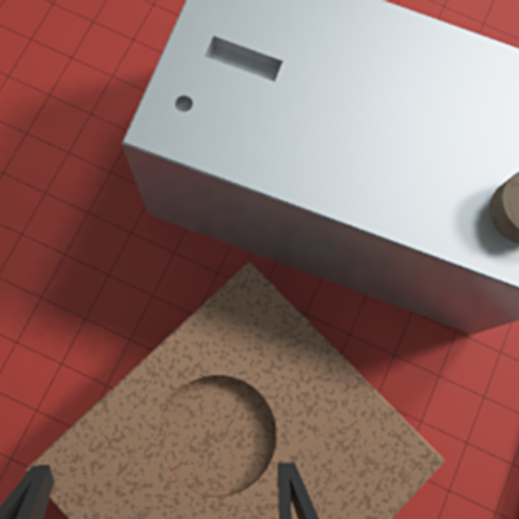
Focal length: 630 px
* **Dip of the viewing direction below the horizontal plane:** 76°
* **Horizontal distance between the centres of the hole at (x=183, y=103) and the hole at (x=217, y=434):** 8.4 cm
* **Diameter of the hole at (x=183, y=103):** 0.5 cm
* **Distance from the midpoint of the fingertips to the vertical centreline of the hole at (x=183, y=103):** 8.9 cm
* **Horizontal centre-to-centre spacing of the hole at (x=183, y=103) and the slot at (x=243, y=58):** 2.0 cm
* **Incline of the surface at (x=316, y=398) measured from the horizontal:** 0°
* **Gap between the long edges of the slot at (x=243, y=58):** 0.6 cm
